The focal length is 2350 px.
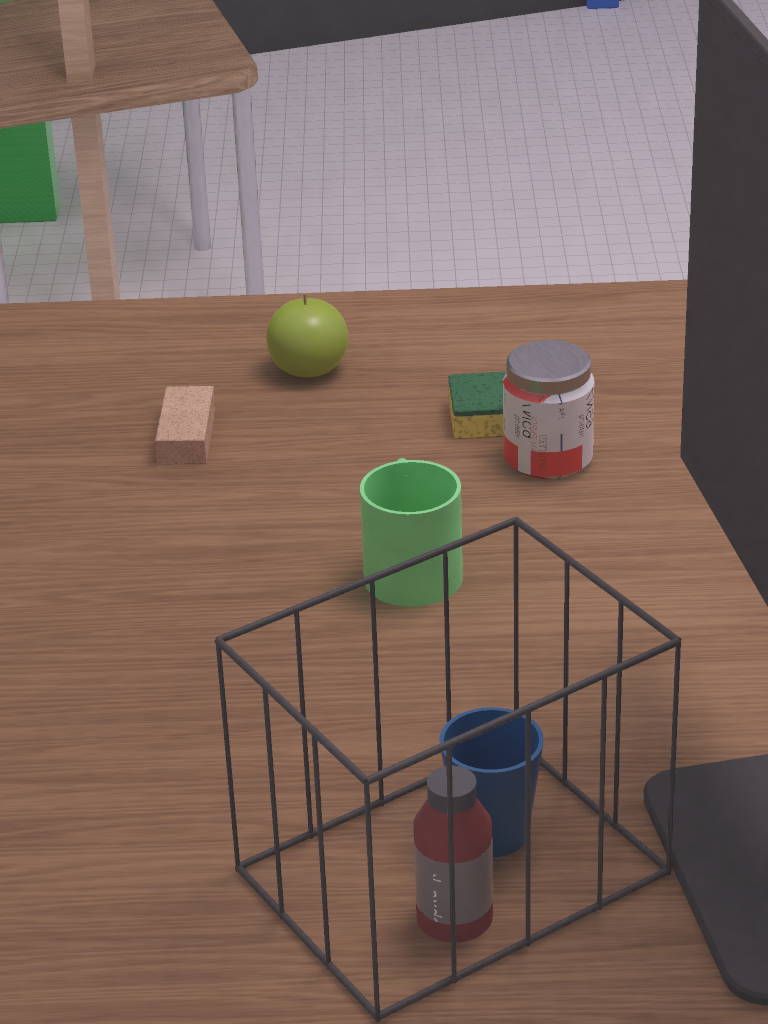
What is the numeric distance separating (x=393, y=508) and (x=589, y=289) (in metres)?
0.471

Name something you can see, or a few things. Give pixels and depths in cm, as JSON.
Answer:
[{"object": "box", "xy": [185, 425], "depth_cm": 195.5}, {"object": "cup", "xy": [498, 770], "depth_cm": 147.8}]

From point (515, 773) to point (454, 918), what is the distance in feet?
0.385

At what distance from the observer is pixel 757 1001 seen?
1406 millimetres

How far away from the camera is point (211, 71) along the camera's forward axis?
3.337 m

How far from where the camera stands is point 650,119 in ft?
14.021

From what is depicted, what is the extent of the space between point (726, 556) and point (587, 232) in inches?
84.58

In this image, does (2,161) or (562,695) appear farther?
(2,161)

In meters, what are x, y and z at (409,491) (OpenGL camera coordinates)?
(0.019, 0.016, -1.797)

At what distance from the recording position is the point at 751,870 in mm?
1494

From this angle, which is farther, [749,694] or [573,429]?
[573,429]

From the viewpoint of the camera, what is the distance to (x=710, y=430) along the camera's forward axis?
62.19 inches

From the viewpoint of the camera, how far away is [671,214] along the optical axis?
394.4 cm

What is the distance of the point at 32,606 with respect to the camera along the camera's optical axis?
1.784m

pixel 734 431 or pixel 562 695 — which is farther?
pixel 734 431

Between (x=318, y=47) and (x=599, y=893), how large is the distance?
132.14 inches

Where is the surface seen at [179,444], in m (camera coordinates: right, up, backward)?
(-0.168, 0.056, -1.938)

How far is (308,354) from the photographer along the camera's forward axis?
2024 millimetres
